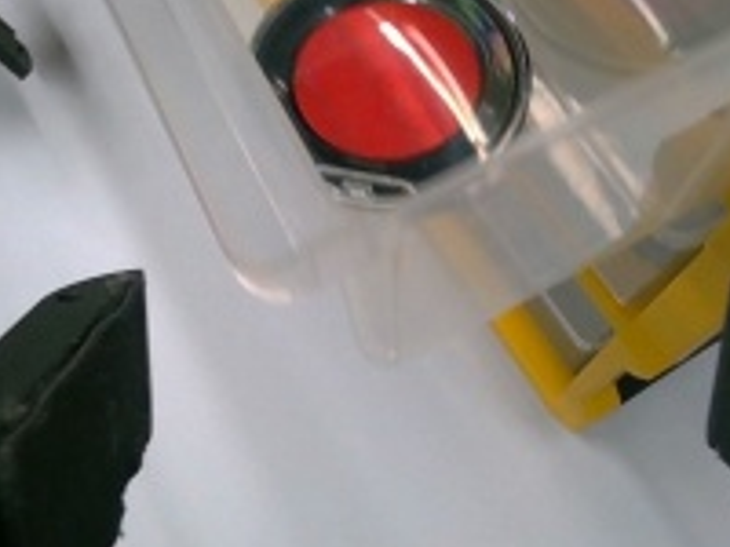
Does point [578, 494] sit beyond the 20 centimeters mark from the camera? Yes.
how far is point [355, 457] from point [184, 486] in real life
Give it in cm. Straight line: 7.9 centimeters.
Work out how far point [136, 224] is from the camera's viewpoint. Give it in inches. 16.1 inches from the camera.
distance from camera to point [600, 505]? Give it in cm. Point [600, 505] sits about 35.4 centimeters away.
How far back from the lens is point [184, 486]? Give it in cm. 36.2 centimeters or so.
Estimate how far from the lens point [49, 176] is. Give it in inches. Maybe 16.5 inches.
